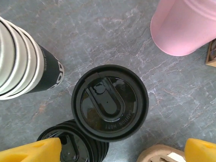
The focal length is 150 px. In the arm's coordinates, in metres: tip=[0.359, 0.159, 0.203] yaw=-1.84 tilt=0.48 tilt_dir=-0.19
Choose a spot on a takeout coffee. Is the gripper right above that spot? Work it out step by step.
Takeout coffee: at (110, 103)
Spot straight below the gripper: (125, 124)
Error right in the image ≈ -0.016 m
Error up in the image ≈ 0.023 m
Image right, in the arm's axes = (cos(yaw), sin(yaw)) = (cos(-1.84), sin(-1.84)) = (-0.266, -0.964)
Image up, in the arm's axes = (-sin(yaw), cos(yaw)) = (0.964, -0.266)
Move = error right · image right + error up · image up = -0.016 · (-0.266, -0.964) + 0.023 · (0.964, -0.266) = (0.026, 0.009) m
New position = tip + move = (0.359, 0.159) + (0.026, 0.009) = (0.385, 0.168) m
Distance to move = √(0.026² + 0.009²) = 0.028 m
Lined up (within 0.02 m)? 0.028 ≥ 0.02, so no
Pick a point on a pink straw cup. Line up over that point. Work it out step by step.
Pink straw cup: at (197, 26)
Spot straight below the gripper: (125, 124)
Error right in the image ≈ 0.081 m
Error up in the image ≈ 0.108 m
Image right, in the arm's axes = (cos(yaw), sin(yaw)) = (cos(-1.84), sin(-1.84)) = (-0.266, -0.964)
Image up, in the arm's axes = (-sin(yaw), cos(yaw)) = (0.964, -0.266)
Move = error right · image right + error up · image up = 0.081 · (-0.266, -0.964) + 0.108 · (0.964, -0.266) = (0.083, -0.107) m
New position = tip + move = (0.359, 0.159) + (0.083, -0.107) = (0.442, 0.052) m
Distance to move = √(0.083² + (-0.107)²) = 0.135 m
Lined up to begin with (within 0.02 m)? 0.135 ≥ 0.02, so no
